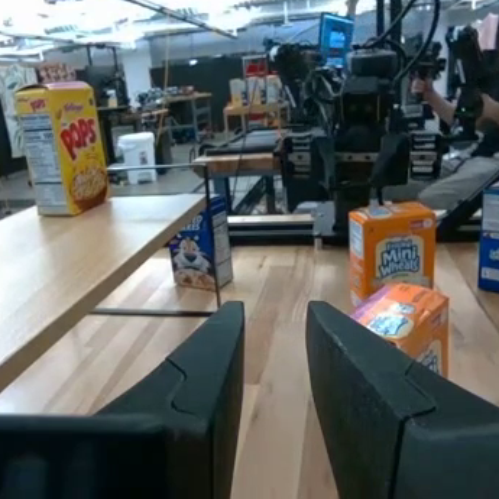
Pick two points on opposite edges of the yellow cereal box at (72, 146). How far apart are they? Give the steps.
Real size ≈ 7.6 cm
Opposite edges: (25, 155), (99, 141)
Size in the image = √((99 − 25)² + (155 − 141)²) = 75 px
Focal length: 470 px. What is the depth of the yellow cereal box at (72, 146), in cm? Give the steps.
Depth = focal length × real size ÷ size in the image = 470 × 7.6 ÷ 75 = 47.6 cm
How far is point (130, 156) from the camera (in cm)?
449.1
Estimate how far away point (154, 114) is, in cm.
439.8
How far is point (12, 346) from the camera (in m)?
0.22
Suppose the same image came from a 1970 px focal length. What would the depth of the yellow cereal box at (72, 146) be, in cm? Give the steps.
Depth = focal length × real size ÷ size in the image = 1970 × 7.6 ÷ 75 = 199.6 cm
